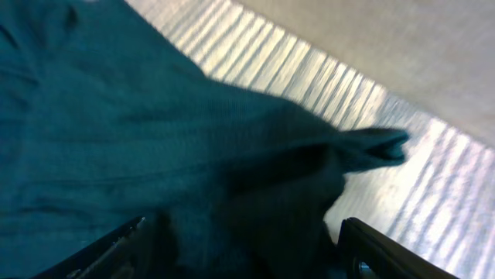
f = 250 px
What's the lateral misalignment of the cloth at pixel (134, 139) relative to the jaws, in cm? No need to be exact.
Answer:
Left: 5 cm
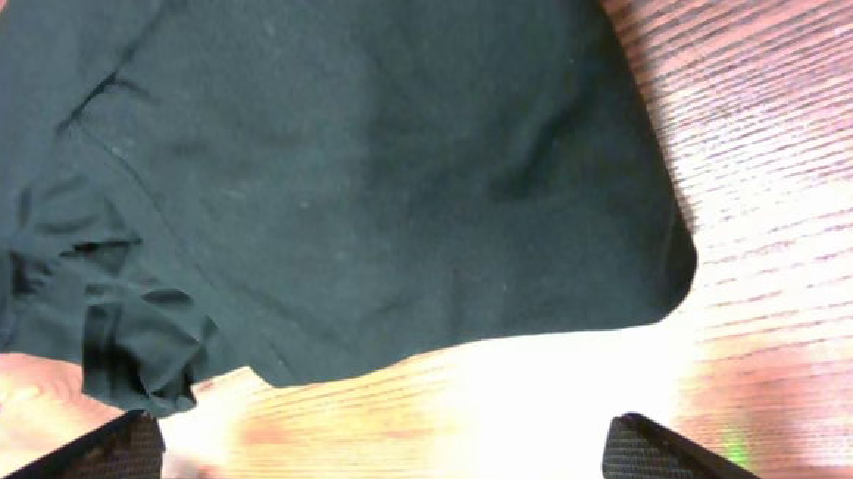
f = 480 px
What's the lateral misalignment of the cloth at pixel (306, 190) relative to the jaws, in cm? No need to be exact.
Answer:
Left: 3 cm
